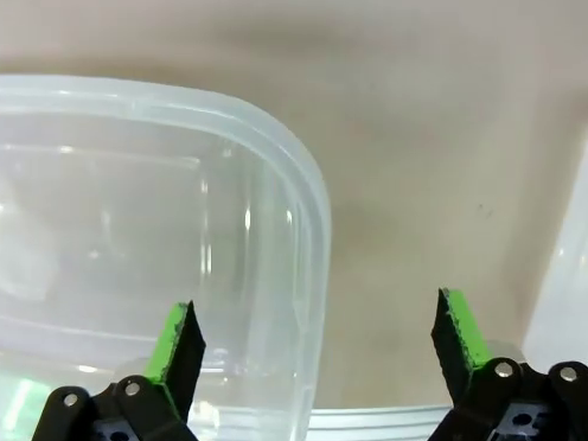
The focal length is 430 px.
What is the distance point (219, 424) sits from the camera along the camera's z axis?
28.0cm

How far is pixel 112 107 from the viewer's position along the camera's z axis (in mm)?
188

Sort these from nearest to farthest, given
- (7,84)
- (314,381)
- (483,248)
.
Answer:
1. (7,84)
2. (483,248)
3. (314,381)

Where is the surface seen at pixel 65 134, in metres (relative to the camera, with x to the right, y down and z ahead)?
(-0.114, -0.042, 0.192)

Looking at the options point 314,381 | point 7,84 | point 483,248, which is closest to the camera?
point 7,84

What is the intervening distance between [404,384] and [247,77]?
22.0cm

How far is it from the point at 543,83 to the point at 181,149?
0.188m

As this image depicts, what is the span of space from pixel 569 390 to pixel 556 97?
6.79 inches

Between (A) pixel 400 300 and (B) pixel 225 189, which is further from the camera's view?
(A) pixel 400 300

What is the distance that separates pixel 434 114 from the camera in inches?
7.75

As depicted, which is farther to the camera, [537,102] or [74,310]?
[74,310]

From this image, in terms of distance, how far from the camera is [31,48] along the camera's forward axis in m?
0.172

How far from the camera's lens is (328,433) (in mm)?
296

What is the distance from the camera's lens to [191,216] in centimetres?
21.3

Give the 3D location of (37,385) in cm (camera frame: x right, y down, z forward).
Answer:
(-19.1, 12.4, 26.3)

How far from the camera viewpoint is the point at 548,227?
0.226 m

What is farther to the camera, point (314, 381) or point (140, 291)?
point (314, 381)

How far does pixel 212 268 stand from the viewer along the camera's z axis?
22.6 cm

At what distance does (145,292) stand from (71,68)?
0.415ft

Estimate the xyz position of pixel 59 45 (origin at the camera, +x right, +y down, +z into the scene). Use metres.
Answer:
(-0.113, -0.083, 0.174)

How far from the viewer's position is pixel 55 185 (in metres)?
0.202

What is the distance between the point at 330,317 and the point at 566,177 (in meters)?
0.161

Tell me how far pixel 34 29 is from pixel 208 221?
13.3 centimetres
